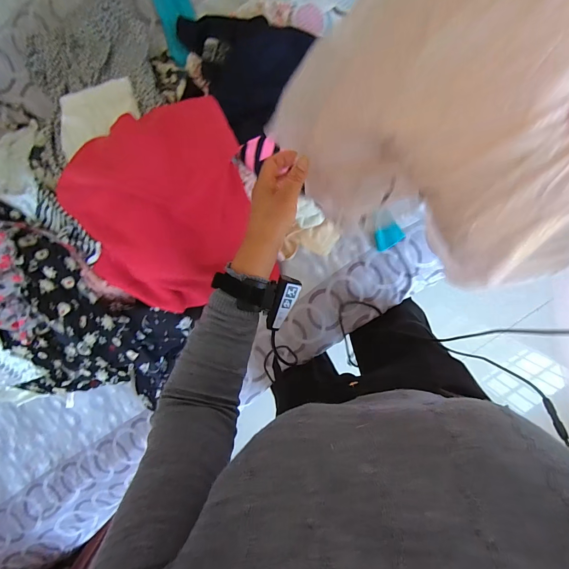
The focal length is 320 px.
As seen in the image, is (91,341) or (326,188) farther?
(91,341)

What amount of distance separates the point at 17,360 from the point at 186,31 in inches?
31.35

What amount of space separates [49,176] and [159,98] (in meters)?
0.261

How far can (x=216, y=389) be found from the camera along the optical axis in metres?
0.356

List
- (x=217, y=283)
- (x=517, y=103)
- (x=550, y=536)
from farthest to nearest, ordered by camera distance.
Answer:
(x=217, y=283)
(x=517, y=103)
(x=550, y=536)

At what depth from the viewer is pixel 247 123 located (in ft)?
2.264

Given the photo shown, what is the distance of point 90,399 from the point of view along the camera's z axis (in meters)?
0.834

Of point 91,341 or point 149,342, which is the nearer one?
point 91,341

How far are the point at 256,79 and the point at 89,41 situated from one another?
34.5 cm

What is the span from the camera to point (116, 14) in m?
0.669

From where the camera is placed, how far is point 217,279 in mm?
393

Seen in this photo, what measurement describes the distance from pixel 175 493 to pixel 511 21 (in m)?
0.411

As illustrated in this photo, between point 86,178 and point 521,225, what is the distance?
26.32 inches

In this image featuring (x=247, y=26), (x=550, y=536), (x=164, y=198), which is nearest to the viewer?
(x=550, y=536)

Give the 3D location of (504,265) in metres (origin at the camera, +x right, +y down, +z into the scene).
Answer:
(0.195, -0.017, 0.284)

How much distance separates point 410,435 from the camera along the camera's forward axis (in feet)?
0.702

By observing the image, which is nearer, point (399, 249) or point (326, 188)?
point (326, 188)

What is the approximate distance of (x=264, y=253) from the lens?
38.1cm

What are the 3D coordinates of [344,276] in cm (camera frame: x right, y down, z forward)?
(14.3, -1.9, 76.7)

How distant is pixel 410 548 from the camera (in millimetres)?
162

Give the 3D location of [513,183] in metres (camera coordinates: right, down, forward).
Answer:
(0.171, -0.075, 0.239)

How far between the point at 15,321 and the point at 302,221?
2.090ft

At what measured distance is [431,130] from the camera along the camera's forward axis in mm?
252
